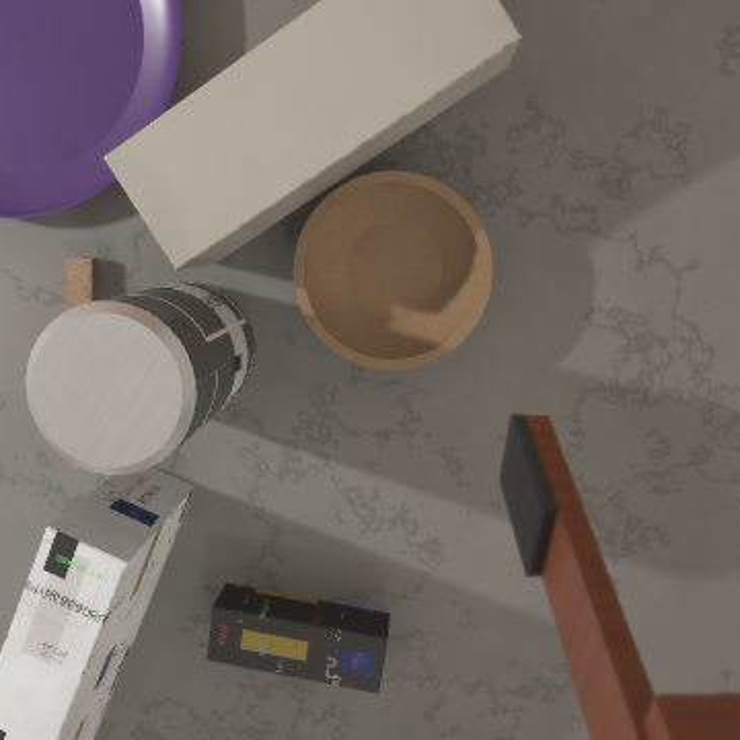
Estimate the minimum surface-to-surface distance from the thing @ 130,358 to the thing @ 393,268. approx. 3 cm
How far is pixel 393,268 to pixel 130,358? approx. 15 cm
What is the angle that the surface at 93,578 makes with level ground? approx. 0 degrees
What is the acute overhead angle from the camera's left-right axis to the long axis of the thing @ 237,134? approx. 32 degrees
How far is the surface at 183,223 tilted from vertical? approx. 90 degrees
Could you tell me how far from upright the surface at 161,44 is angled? approx. 67 degrees
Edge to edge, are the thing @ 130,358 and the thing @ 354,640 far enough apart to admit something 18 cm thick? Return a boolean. false
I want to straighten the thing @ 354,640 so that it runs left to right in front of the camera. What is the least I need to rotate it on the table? approx. 8 degrees
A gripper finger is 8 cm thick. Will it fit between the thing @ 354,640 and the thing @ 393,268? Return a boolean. true
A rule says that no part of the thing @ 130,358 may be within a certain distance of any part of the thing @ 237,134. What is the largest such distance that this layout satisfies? approx. 1 cm
